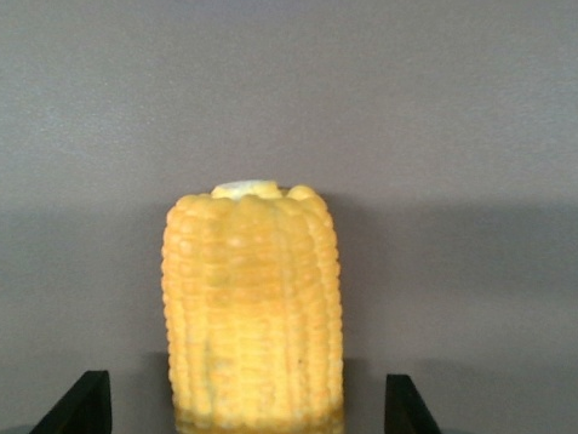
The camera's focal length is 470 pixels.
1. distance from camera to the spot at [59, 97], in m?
About 0.16m.
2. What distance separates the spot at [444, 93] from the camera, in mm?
Depth: 154mm.
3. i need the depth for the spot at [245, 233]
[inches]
Close to 5in.
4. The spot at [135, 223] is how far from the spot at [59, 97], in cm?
Best guess: 5cm.
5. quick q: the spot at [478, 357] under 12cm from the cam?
no
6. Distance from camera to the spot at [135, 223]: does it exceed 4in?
yes
